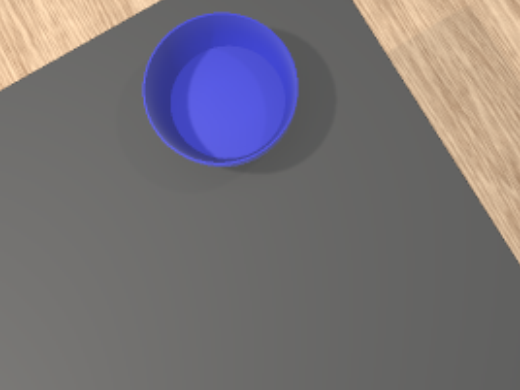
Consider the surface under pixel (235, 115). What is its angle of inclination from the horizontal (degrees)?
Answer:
0 deg
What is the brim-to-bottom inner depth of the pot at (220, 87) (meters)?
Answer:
0.10 meters
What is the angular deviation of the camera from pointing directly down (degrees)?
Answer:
5 deg
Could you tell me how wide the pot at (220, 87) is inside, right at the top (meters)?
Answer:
0.21 meters
